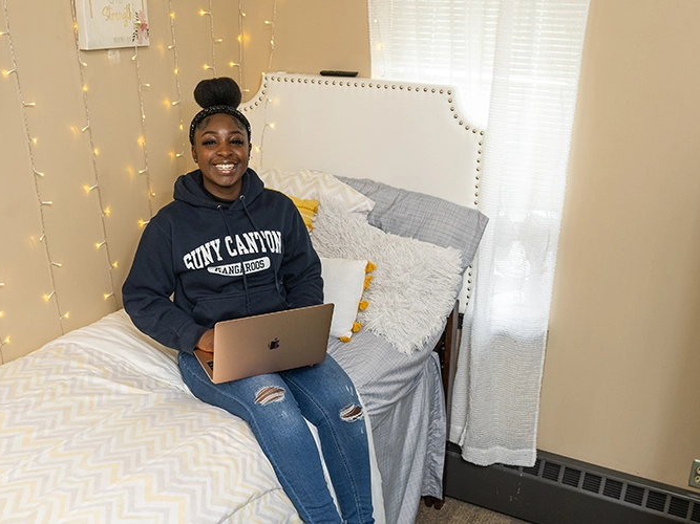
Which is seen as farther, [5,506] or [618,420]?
[618,420]

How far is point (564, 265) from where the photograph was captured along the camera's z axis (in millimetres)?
2188

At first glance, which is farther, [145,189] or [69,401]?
[145,189]

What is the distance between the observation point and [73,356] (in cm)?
184

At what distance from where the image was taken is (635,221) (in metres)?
2.07

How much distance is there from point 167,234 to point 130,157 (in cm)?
56

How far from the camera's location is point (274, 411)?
157cm

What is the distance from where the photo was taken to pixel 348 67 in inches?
93.3

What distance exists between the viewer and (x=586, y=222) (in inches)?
83.7

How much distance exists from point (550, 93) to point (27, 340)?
158 cm

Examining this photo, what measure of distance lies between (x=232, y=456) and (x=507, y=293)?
1089 mm

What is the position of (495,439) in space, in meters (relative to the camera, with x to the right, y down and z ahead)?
(0.47, 0.57, 2.33)

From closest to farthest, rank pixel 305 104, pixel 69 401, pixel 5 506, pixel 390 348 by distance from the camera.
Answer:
pixel 5 506 < pixel 69 401 < pixel 390 348 < pixel 305 104

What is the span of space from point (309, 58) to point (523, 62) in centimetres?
76

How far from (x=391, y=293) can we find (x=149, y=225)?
0.71 metres

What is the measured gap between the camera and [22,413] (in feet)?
5.12

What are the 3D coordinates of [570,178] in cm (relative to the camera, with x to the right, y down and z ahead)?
(64, -24, 211)

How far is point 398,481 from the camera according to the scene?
2036 millimetres

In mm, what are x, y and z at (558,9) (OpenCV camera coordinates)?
(567, -685, 1963)

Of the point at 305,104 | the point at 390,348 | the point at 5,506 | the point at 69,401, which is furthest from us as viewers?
the point at 305,104

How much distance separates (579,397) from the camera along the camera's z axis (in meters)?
2.28

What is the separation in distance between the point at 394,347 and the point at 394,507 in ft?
1.52

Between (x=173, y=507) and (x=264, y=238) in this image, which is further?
(x=264, y=238)
